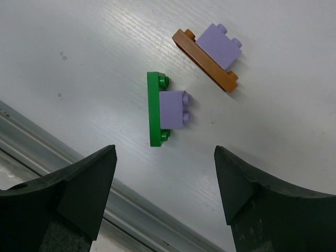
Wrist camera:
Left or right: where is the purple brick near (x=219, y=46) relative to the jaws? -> right
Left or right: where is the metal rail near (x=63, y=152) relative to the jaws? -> left
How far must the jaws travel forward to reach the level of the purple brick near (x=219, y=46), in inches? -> 2.6in
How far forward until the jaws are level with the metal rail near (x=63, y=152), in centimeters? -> 4.4cm
